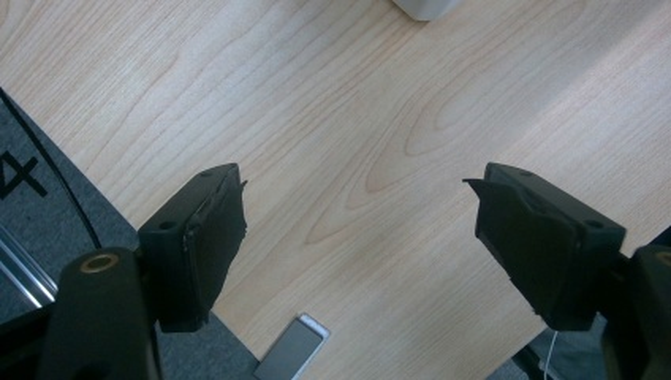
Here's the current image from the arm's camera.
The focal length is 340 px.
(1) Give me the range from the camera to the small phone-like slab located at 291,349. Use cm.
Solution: 20.5
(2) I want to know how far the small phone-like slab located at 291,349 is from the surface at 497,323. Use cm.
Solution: 12.4
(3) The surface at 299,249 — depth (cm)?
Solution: 20.3
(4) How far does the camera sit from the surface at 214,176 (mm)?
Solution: 96
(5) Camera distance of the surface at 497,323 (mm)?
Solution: 204
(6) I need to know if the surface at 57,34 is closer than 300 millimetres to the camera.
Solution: yes
